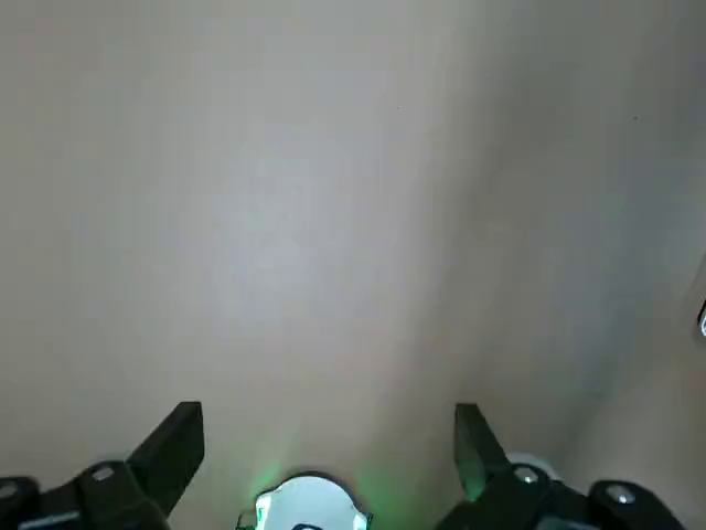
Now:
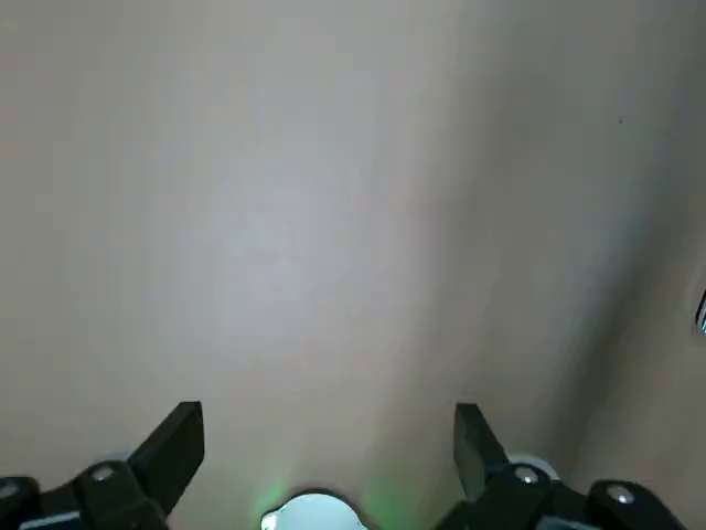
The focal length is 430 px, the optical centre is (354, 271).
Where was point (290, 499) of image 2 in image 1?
[285, 481]
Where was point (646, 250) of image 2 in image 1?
[654, 250]
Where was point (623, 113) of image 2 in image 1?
[640, 110]
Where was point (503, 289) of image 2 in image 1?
[508, 283]
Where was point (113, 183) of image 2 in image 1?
[121, 158]
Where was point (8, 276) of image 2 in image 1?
[12, 246]
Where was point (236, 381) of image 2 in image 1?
[237, 362]
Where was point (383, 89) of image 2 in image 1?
[399, 75]
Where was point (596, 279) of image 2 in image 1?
[601, 277]
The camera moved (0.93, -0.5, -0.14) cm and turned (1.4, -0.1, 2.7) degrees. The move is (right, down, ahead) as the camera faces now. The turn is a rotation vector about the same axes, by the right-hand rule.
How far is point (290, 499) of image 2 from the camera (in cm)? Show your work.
In image 1: (285, 481)
Lens distortion: small
Corrected for the turn = (285, 481) rotated by (-1.4, 0.1, -2.7) degrees = (295, 497)
Parallax in x = 295 - 290 = 5 px, too small to triangulate
Depth: about 70.3 cm
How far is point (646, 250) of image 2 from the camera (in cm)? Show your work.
In image 1: (654, 250)
Lens distortion: small
Corrected for the turn = (654, 250) rotated by (-1.4, 0.1, -2.7) degrees = (654, 246)
Parallax in x = 654 - 646 = 8 px, too small to triangulate
Depth: about 58.1 cm
